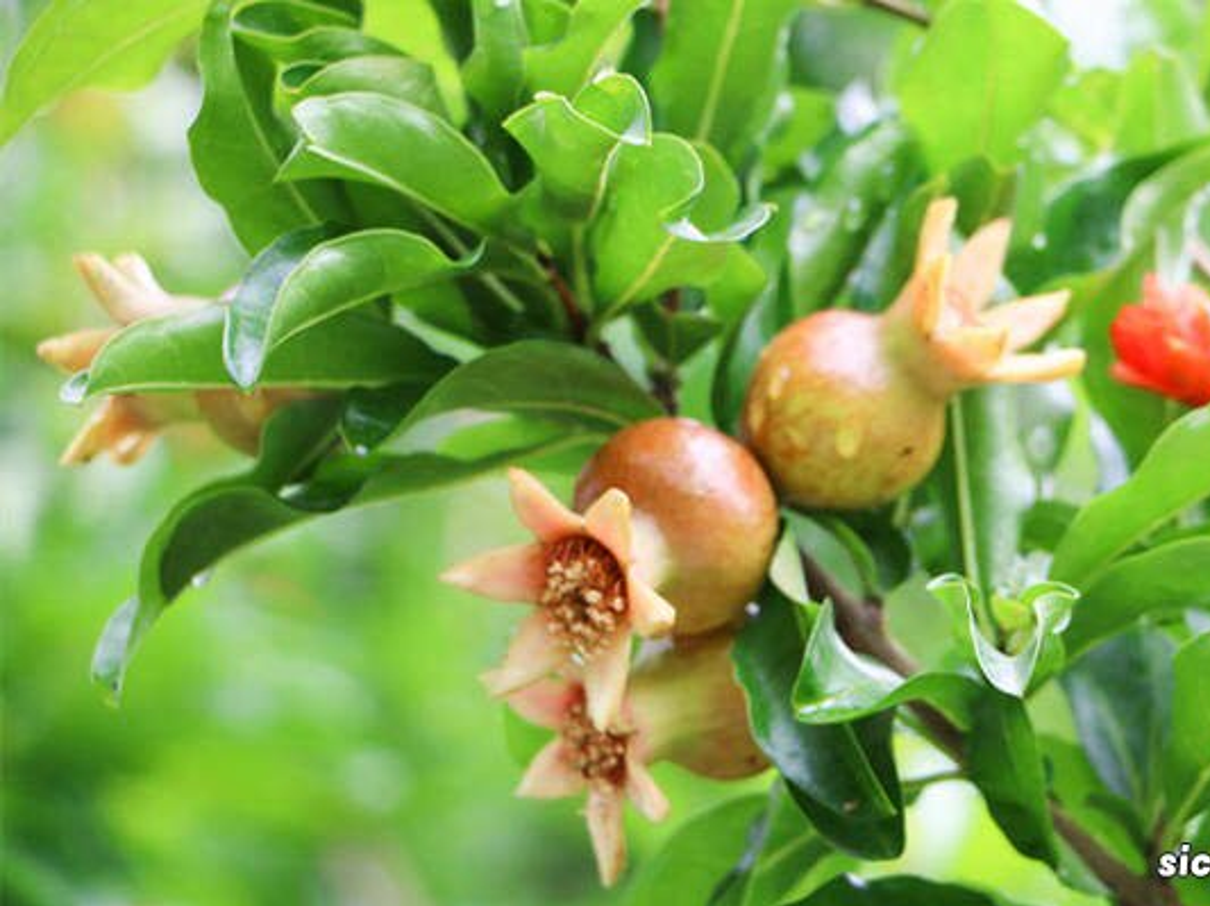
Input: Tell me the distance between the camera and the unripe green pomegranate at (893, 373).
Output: 43.4 centimetres
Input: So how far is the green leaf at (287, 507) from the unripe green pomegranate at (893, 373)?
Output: 9.4 centimetres
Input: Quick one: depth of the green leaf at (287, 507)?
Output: 43.3 centimetres
